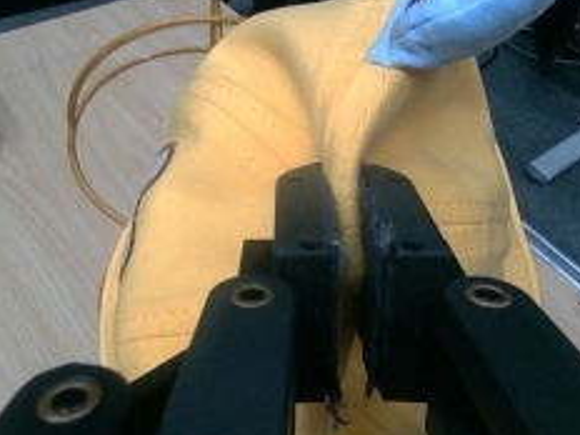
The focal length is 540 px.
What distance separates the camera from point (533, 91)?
1.737 m

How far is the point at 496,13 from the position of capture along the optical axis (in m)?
0.093

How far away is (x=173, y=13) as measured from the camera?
2.321 ft

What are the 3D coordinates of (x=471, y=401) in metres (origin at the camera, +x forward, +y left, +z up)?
(0.070, -0.023, -0.023)

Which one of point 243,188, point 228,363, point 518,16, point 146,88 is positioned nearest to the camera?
point 228,363

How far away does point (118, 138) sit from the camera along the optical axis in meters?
0.551

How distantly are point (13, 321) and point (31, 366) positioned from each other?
0.042 m

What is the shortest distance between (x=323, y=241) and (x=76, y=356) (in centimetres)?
37.7

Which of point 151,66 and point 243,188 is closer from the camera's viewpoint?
point 243,188

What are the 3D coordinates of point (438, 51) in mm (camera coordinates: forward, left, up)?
(103, -29, 32)

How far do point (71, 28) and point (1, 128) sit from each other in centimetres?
18.9

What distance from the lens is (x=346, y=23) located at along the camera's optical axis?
125mm

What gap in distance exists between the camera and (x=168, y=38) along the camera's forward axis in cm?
66.9

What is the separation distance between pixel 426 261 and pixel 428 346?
0.51 inches

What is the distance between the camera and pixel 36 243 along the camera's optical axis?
0.461 metres

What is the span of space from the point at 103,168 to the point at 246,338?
1.622 ft

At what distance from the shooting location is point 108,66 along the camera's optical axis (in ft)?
2.034

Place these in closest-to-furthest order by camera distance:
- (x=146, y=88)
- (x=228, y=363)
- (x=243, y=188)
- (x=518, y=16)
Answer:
(x=228, y=363), (x=518, y=16), (x=243, y=188), (x=146, y=88)

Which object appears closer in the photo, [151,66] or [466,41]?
[466,41]

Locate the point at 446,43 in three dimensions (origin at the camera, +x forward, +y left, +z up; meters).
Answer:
(0.099, -0.029, 0.032)

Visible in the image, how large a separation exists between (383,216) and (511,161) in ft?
5.108

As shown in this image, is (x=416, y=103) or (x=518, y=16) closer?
(x=518, y=16)

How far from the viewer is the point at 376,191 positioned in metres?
0.096
